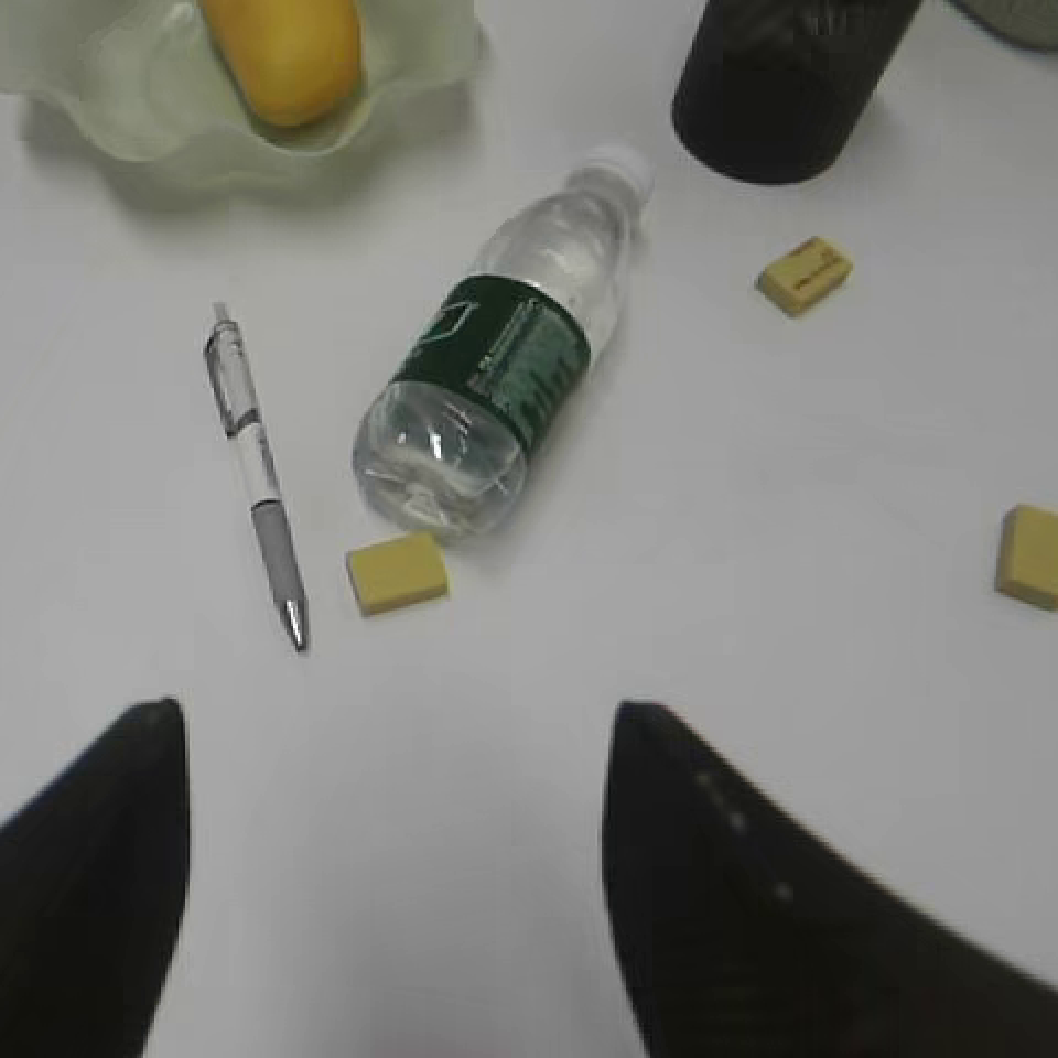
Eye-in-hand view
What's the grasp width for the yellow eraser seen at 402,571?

~0.023 m

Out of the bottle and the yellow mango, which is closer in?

The bottle

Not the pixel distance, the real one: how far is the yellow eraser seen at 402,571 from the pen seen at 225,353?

~0.114 m

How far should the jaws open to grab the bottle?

~0.053 m

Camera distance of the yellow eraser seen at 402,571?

~0.372 m

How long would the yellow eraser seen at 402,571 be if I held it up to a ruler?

~0.032 m

